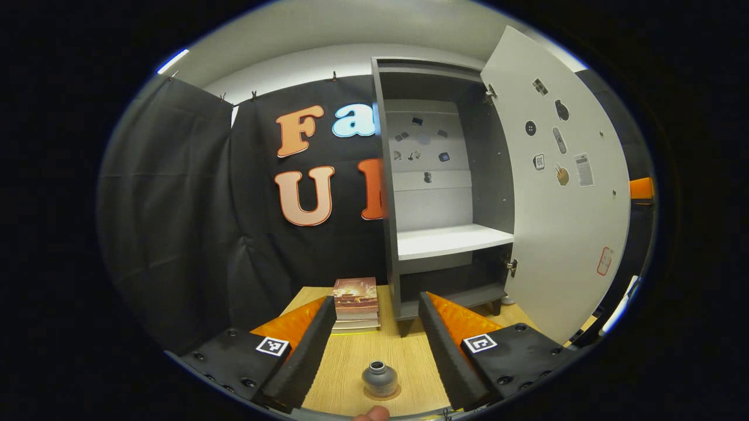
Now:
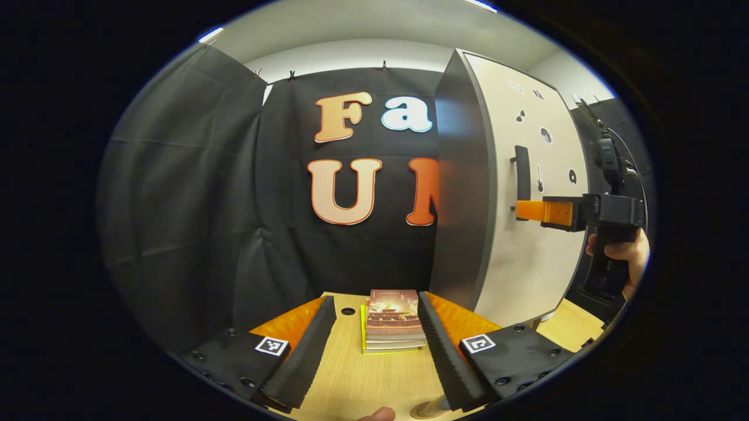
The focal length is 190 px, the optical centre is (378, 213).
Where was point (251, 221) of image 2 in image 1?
[234, 231]
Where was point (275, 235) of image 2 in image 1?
[256, 241]
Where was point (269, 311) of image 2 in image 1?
[259, 309]
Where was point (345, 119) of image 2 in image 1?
[301, 133]
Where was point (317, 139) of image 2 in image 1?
[279, 154]
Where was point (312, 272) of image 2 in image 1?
[292, 271]
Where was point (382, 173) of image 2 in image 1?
[336, 178]
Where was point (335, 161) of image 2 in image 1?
[295, 172]
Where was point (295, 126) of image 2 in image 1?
[260, 144]
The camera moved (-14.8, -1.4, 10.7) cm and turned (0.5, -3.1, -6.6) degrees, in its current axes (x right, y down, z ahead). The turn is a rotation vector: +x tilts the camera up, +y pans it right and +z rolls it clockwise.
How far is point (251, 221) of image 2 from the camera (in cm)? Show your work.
Match in image 1: (234, 231)
Lens distortion: too large to triangulate
Depth ≈ 71.4 cm
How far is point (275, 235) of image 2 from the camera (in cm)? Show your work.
Match in image 1: (256, 241)
Lens distortion: too large to triangulate
Depth ≈ 80.5 cm
